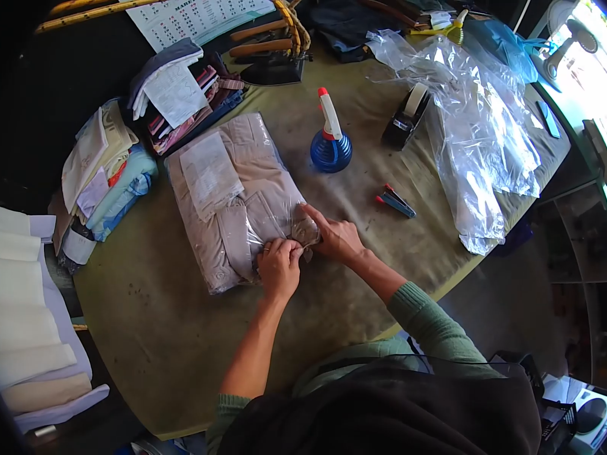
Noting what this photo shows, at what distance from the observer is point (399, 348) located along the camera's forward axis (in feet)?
1.327

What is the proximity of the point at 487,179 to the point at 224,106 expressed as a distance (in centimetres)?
68.6

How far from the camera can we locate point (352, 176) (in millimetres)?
497

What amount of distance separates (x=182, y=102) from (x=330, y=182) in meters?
0.400

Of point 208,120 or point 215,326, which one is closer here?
point 215,326

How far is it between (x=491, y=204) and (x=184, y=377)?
85.9cm

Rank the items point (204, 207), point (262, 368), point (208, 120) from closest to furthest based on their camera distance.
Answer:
point (262, 368)
point (204, 207)
point (208, 120)

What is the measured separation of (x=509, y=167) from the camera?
0.407m

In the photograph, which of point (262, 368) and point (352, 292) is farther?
point (352, 292)

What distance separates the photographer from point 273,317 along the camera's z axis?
0.356m

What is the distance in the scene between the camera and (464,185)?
17.49 inches

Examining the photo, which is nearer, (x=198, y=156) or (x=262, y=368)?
(x=262, y=368)

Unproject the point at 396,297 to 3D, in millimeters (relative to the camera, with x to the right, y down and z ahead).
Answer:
(149, 113, 344)

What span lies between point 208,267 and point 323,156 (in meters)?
0.312

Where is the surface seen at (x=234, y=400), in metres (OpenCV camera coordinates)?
(-0.103, 0.235, 0.249)

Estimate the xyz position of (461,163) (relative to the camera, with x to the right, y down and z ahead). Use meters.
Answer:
(0.362, -0.158, 0.440)

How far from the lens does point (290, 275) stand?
1.295 feet

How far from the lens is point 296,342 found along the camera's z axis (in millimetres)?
437

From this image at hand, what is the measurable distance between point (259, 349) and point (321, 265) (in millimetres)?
218

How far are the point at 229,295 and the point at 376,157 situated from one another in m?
0.449

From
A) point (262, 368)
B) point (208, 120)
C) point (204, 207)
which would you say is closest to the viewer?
point (262, 368)

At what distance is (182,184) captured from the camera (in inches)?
17.77

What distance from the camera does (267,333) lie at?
33.8 centimetres
